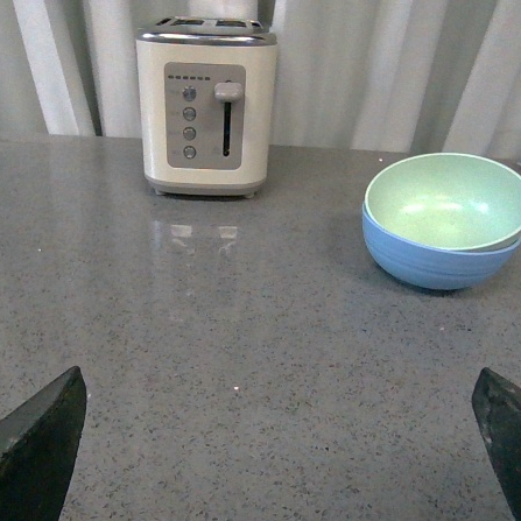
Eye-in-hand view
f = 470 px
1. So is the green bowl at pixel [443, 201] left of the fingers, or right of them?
right
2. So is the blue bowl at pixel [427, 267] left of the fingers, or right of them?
right
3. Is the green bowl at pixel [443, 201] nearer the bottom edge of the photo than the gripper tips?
no
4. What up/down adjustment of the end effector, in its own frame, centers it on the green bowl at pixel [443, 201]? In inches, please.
down by 3.3 in
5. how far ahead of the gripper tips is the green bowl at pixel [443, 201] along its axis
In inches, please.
14.1 in
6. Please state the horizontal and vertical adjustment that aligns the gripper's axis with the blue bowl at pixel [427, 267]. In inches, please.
right by 5.8 in / down by 4.0 in
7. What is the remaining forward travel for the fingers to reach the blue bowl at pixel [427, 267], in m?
0.250 m
